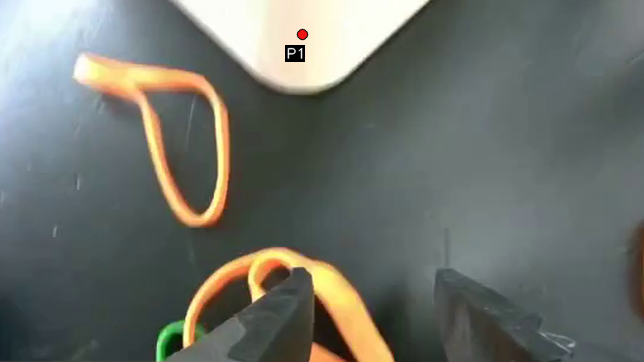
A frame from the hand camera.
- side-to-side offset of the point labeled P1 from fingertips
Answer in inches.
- left: 1.0 in
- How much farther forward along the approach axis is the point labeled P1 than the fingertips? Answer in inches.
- 2.3 in
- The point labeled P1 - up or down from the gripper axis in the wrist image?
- up
